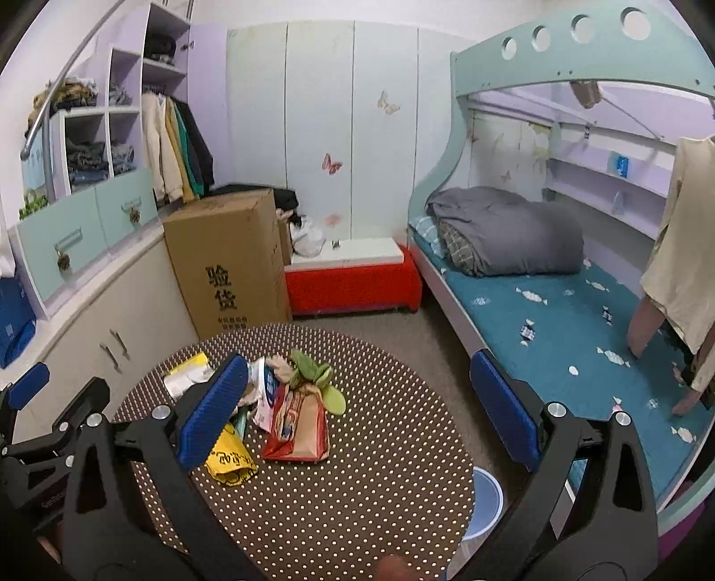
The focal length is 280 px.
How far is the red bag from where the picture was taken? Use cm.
30.1

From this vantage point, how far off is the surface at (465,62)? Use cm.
115.9

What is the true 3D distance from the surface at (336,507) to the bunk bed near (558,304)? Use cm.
125.3

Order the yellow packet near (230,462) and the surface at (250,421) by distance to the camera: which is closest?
yellow packet near (230,462)

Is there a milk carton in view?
No

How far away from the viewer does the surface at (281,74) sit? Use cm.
127.0

